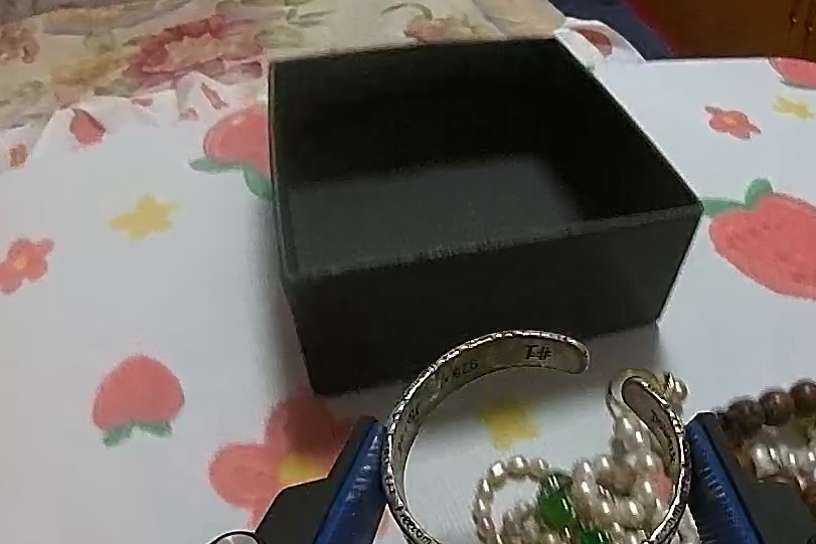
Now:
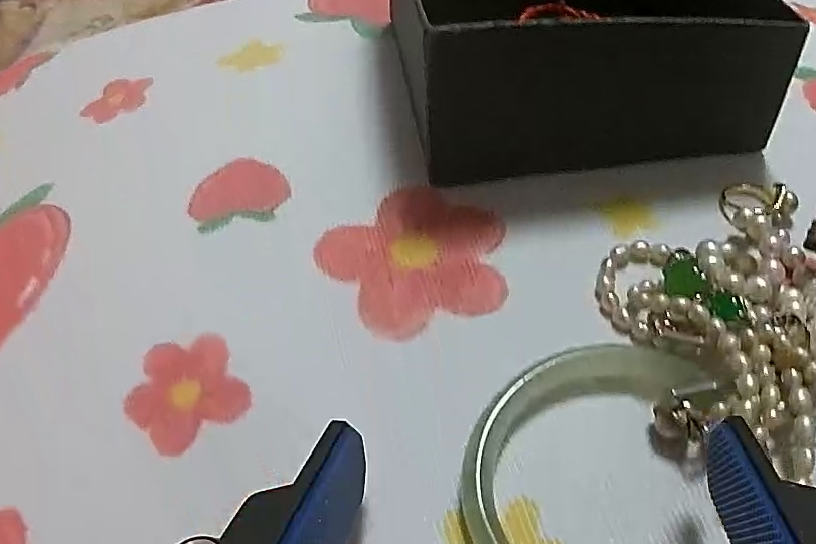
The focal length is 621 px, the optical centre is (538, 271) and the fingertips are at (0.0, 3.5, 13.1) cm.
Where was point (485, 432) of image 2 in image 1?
out of view
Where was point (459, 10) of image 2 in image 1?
[340, 195]
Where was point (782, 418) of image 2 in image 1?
out of view
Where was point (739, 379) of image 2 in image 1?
out of view
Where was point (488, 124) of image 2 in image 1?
[366, 335]
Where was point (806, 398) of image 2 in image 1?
out of view
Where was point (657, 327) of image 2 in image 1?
out of view
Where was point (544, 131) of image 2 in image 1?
[421, 344]
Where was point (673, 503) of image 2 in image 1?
out of view
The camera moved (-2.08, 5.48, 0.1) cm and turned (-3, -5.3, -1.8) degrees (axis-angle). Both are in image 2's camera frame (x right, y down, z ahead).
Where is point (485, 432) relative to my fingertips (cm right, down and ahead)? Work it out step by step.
In image 1: out of view, so can't triangulate
Estimated depth: about 13.9 cm
Right of the camera = (x - centre x) * depth / focal length = (485 - 538) * 13.9 / 621 = -1.2 cm
Down from the camera = (y - centre y) * depth / focal length = (432 - 271) * 13.9 / 621 = 3.6 cm
From the fingertips = (right, down, depth) - fingertips = (-1.2, 3.6, 13.9) - (0.0, 3.5, 13.1) = (-1.2, 0.1, 0.8) cm
Between the fingers? maybe
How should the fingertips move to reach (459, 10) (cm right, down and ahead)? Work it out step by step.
In image 1: (340, 195)
Lens distortion: too large to triangulate
Estimated depth: about 26.5 cm
Right of the camera: about -3.6 cm
Down from the camera: about -12.0 cm
From the fingertips = (right, down, depth) - fingertips = (-3.6, -12.0, 26.5) - (0.0, 3.5, 13.1) = (-3.6, -15.5, 13.4) cm
Between the fingers? no
